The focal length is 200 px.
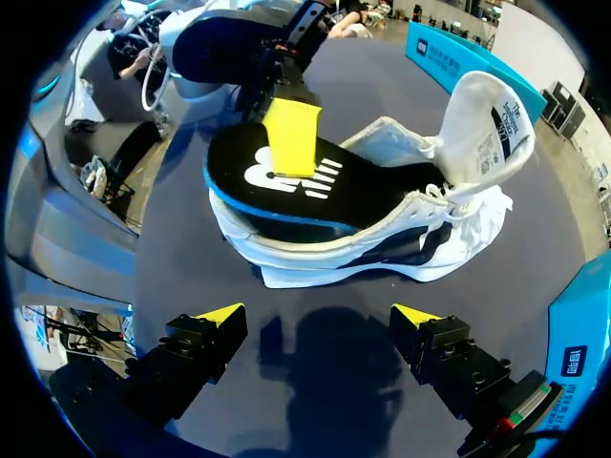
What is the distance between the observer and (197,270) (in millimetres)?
205

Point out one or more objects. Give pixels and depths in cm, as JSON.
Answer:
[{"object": "insole", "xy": [326, 195], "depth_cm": 10.4}, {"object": "shoe", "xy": [411, 252], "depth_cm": 13.7}]

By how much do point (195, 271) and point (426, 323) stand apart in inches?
9.26

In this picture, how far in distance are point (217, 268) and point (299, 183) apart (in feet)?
0.53

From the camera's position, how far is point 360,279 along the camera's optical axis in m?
0.19

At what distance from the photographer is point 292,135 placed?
102mm

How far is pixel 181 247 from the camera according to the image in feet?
0.71

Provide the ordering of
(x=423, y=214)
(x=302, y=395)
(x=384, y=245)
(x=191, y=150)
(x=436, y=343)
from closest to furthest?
(x=436, y=343), (x=423, y=214), (x=384, y=245), (x=302, y=395), (x=191, y=150)

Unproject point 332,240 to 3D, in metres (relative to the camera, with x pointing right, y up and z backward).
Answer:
(0.008, -0.004, -0.117)

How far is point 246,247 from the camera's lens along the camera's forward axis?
0.12m

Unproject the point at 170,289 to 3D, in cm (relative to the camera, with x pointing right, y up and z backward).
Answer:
(-18.9, -7.0, -19.8)

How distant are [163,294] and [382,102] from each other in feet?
1.50

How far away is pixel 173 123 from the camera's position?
1.70 meters

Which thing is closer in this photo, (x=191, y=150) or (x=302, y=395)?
(x=302, y=395)

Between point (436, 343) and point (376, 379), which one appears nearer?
point (436, 343)

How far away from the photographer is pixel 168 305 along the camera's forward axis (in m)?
0.19

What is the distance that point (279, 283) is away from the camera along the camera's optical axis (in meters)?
0.18

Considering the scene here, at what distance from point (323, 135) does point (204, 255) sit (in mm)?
226
